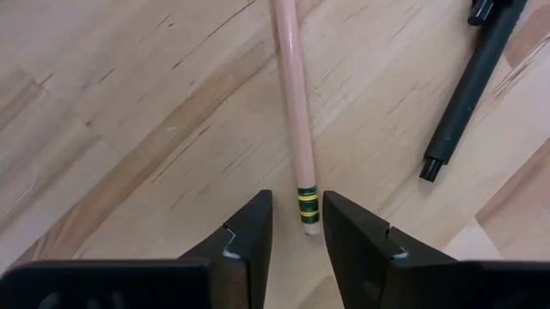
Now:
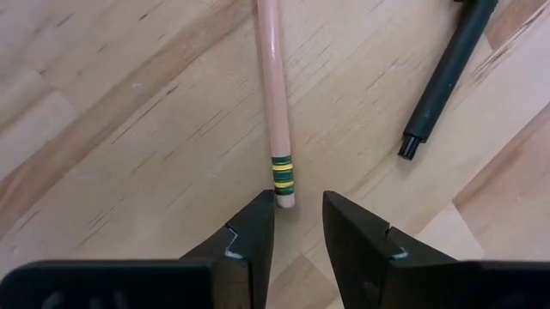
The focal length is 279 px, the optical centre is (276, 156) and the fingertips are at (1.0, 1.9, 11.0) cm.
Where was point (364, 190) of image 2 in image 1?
[388, 210]
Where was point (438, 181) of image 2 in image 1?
[460, 199]
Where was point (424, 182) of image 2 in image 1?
[446, 200]
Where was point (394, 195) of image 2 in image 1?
[417, 214]
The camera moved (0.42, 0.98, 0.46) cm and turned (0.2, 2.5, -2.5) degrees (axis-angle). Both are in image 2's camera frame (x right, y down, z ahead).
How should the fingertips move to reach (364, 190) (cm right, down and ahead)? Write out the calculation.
In image 1: (388, 210)
Lens distortion: small
Without the rotation = (388, 210) rotated by (-0.2, -2.5, 2.5) degrees = (372, 215)
Shift in y = 215 - 190 = 25 px
Pixels from centre = 215 - 156 = 59 px
Depth = (focal length * move down - pixels from centre * move ahead) / shift = (279 * 0.98 - 59 * 0.46) / 25 = (273.42 - 27.14) / 25 = 246.28 / 25 = 9.9 cm
Right of the camera = (x - centre x) * depth / focal length = (364 - 276) * 9.9 / 279 = 3.1 cm
Down from the camera = (y - centre y) * depth / focal length = (190 - 156) * 9.9 / 279 = 1.2 cm
From the fingertips = (right, down, depth) - fingertips = (3.1, 1.2, 9.9) - (1.0, 1.9, 11.0) = (2.1, -0.7, -1.1) cm
Would the fingertips close on that exact spot? maybe
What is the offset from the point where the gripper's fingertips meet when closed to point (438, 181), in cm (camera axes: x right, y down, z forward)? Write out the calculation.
In image 1: (460, 199)
Lens distortion: small
Without the rotation = (460, 199) rotated by (-0.2, -2.5, 2.5) degrees = (441, 206)
Shift in y = 206 - 181 = 25 px
Pixels from centre = 206 - 156 = 50 px
Depth = (focal length * move down - pixels from centre * move ahead) / shift = (279 * 0.98 - 50 * 0.46) / 25 = (273.42 - 23) / 25 = 250.42 / 25 = 10.0 cm
Right of the camera = (x - centre x) * depth / focal length = (438 - 276) * 10.0 / 279 = 5.8 cm
Down from the camera = (y - centre y) * depth / focal length = (181 - 156) * 10.0 / 279 = 0.9 cm
From the fingertips = (right, down, depth) - fingertips = (5.8, 0.9, 10.0) - (1.0, 1.9, 11.0) = (4.8, -1.0, -1.0) cm
Would the fingertips close on that exact spot? maybe
